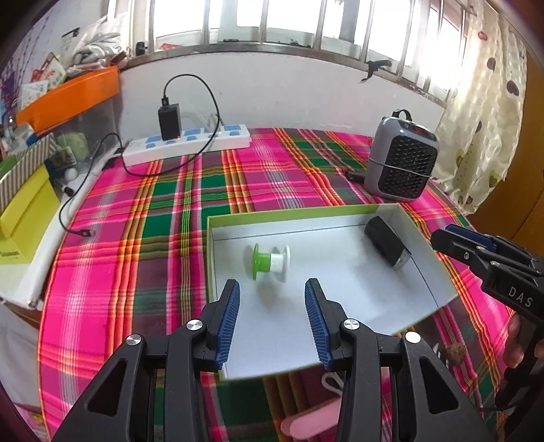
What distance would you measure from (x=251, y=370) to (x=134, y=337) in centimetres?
10.4

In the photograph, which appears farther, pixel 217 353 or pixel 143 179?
pixel 143 179

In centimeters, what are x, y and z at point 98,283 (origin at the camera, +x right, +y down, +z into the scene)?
(-18.6, 5.6, 16.3)

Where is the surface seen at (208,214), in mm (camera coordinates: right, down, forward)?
(-76, -21, 244)

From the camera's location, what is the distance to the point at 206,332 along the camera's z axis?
75 millimetres

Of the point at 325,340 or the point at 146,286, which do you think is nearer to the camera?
the point at 325,340

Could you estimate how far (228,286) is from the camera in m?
0.109

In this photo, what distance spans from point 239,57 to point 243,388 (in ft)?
1.896

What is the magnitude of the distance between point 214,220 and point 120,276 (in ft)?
0.394

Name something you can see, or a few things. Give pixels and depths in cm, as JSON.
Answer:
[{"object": "plaid tabletop", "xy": [190, 204], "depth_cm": 25.5}]

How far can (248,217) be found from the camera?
0.669ft

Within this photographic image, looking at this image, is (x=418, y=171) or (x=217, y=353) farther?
(x=418, y=171)

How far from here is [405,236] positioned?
0.233 metres

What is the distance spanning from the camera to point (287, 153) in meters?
0.374

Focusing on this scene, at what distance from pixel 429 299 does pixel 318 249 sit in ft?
0.496

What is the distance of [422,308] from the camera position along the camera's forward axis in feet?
0.578

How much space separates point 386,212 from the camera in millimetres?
245

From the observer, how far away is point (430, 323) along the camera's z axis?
0.166m
